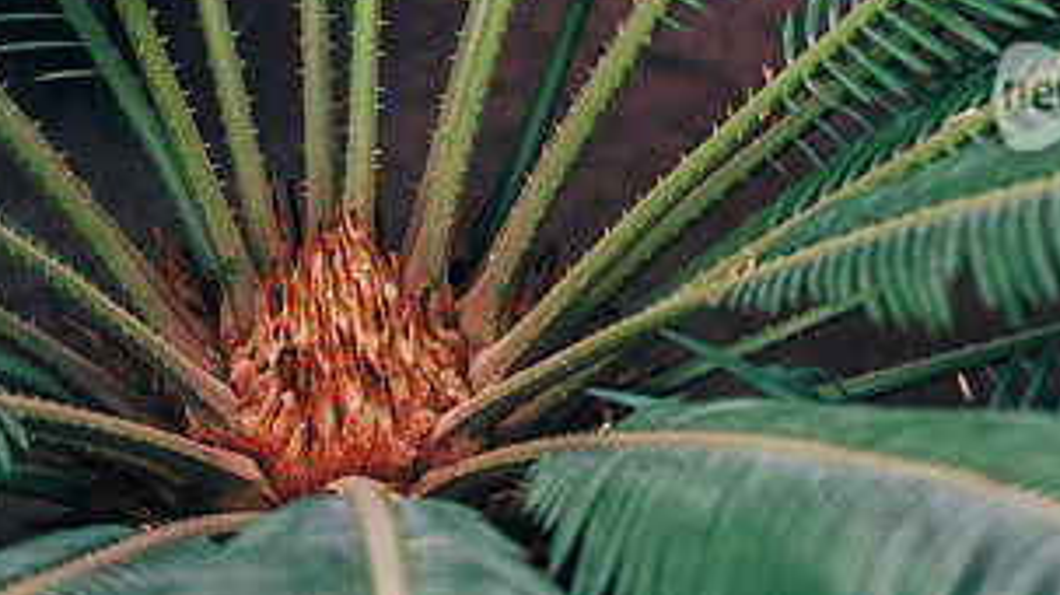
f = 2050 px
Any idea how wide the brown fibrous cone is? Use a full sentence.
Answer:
The breadth of the brown fibrous cone is about 12.7 cm.
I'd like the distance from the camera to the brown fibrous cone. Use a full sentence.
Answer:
The z-distance from the camera to the brown fibrous cone is 99.0 cm.
